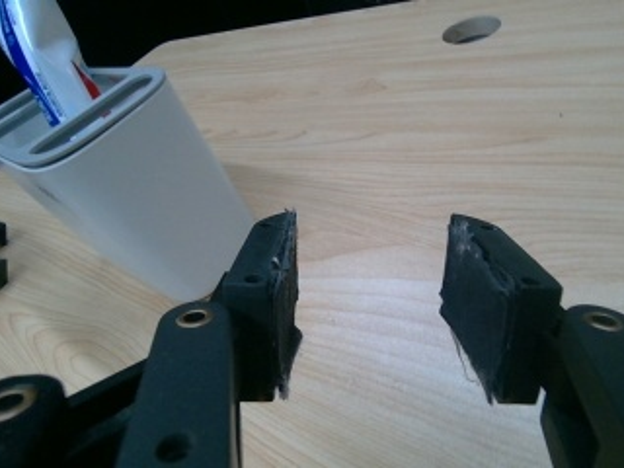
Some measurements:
Locate the holder with one point. If it isn't there, say "null".
Answer:
x=117, y=176
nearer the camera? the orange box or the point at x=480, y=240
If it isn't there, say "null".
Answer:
null
Checking: how far is the point at x=607, y=94 from my camera right now in inches?
Answer:
It's roughly 9.7 inches from the lens.
Find the tube. Give the pixel, then the depth in inches. If it isn't there, say "null".
Answer:
x=38, y=49, 8.9 inches
Please give distance of the point at x=474, y=250 from the point at x=275, y=238. Give it in inches.
Answer:
Roughly 1.6 inches in a straight line.
